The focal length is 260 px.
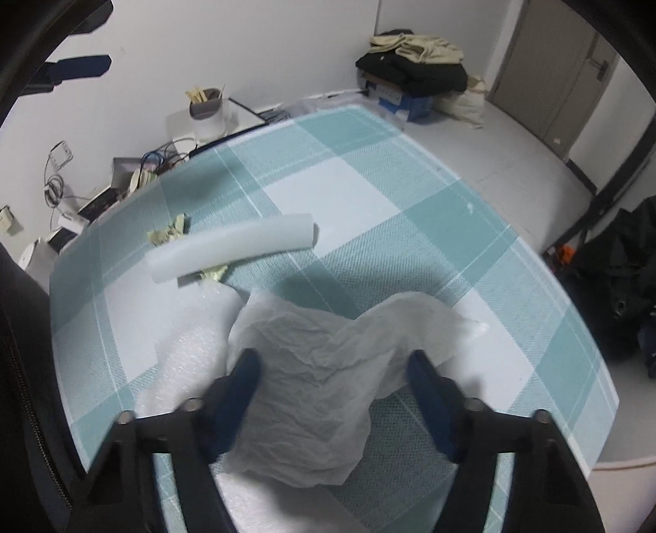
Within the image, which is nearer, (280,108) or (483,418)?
(483,418)

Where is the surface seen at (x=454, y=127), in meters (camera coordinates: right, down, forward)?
(0.664, -0.757, 1.102)

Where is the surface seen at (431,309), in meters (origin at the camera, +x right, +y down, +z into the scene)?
(0.051, 0.021, 0.118)

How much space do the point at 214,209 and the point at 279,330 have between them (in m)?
0.106

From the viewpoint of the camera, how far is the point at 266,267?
14.6 cm

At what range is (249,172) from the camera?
187 mm

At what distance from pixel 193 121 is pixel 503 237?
2.738 ft

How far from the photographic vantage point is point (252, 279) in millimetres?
142

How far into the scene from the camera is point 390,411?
109 mm

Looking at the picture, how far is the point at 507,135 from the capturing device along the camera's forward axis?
121.4 centimetres

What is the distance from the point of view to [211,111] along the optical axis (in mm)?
617

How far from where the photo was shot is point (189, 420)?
5.8 centimetres

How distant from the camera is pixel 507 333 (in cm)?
12.9

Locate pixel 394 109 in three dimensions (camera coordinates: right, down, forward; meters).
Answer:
(0.312, -0.769, 1.049)

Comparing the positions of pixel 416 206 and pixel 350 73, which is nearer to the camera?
pixel 416 206

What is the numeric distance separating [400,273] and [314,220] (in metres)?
0.064

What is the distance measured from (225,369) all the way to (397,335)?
79mm

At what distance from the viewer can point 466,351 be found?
12.4 centimetres

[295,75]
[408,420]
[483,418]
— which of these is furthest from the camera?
[295,75]

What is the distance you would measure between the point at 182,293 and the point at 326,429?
0.111m

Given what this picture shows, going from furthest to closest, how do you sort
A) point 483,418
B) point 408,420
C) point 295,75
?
point 295,75
point 408,420
point 483,418

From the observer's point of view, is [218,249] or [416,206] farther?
[416,206]

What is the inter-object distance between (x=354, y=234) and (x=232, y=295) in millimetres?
83
